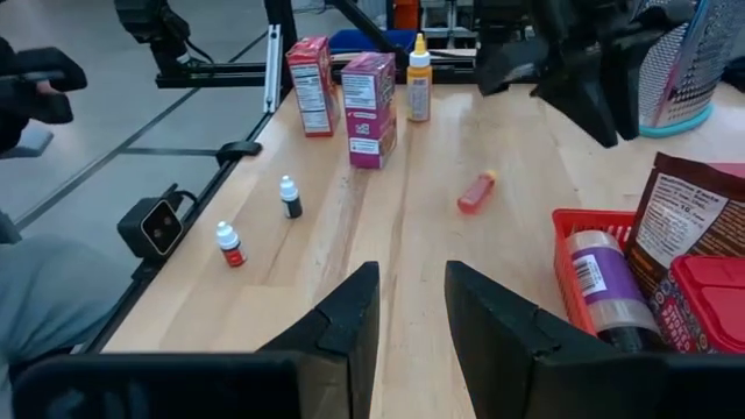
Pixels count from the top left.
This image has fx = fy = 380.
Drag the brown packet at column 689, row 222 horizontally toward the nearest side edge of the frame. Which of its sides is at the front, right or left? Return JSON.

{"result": "right"}

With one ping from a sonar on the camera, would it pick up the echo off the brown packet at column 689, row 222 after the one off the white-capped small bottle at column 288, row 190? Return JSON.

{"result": "no"}

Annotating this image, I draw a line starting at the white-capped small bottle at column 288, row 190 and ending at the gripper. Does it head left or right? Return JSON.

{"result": "right"}

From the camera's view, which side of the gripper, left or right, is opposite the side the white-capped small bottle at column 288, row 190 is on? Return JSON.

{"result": "right"}

